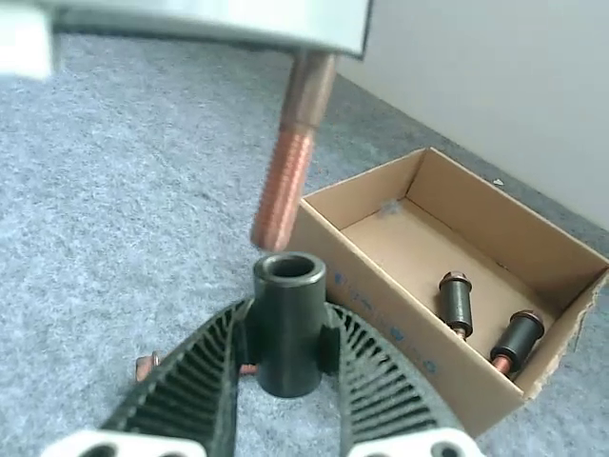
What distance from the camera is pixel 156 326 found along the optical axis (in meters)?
0.231

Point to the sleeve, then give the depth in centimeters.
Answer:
(287,325), 10.1 centimeters

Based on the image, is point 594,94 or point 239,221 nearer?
point 239,221

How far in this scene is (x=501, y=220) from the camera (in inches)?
12.55

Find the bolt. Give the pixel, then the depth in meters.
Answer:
(290, 162), 0.091 meters

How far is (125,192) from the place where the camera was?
0.304m

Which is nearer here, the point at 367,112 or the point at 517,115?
the point at 517,115

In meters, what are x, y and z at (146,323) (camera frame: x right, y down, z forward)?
(-0.091, 0.051, 0.231)

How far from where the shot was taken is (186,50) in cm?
51.6

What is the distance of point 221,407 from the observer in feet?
0.269

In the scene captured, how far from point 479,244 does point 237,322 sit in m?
0.276

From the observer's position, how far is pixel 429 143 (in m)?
0.470

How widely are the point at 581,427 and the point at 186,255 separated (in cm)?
25.2

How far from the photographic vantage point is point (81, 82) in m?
0.406

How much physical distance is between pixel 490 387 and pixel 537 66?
0.331 meters

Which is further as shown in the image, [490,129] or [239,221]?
[490,129]

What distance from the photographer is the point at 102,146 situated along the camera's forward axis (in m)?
0.340

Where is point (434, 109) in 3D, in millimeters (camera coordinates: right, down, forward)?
(135, -135, 491)

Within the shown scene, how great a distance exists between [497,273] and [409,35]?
296mm
